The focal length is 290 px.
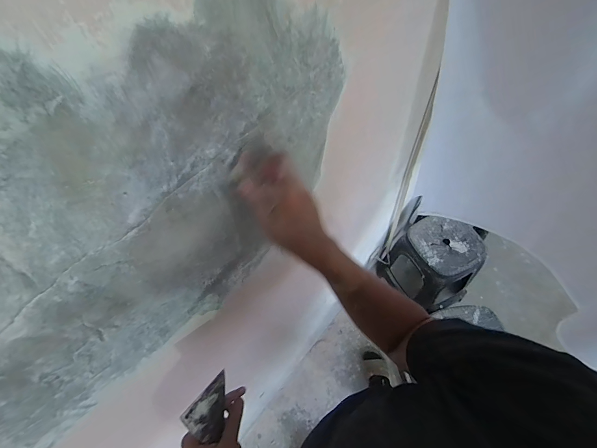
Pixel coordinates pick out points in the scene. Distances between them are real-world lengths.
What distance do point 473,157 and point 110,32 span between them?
868mm

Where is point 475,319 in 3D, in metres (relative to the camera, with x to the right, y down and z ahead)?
(0.678, 0.367, 1.132)

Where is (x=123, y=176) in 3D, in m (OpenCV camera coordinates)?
(-0.149, -0.040, 0.250)

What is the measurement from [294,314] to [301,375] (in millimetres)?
335

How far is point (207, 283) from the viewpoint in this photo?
1.455 ft

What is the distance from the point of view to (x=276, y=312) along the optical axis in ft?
4.591

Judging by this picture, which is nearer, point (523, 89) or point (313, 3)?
point (313, 3)

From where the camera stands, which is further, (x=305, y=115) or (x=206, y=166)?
(x=305, y=115)

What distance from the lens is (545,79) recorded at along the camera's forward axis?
1.808 ft

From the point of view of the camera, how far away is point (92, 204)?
24.3 centimetres

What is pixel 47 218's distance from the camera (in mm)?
220

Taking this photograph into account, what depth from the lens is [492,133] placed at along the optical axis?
0.719 m

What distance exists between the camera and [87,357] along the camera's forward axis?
328 mm

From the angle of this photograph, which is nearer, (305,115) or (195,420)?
(195,420)

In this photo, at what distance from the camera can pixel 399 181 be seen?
1086 mm

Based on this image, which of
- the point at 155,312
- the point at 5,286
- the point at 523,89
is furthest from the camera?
the point at 523,89

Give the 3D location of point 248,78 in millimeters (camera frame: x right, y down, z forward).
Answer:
(-51, -147, 298)

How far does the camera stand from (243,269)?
508mm

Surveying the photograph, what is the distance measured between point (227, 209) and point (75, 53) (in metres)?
0.224

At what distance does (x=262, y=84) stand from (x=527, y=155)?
0.673 meters

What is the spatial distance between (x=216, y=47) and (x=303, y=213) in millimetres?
203

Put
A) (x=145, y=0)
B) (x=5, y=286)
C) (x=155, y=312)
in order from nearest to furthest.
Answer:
(x=145, y=0), (x=5, y=286), (x=155, y=312)

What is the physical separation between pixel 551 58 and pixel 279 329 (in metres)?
1.297
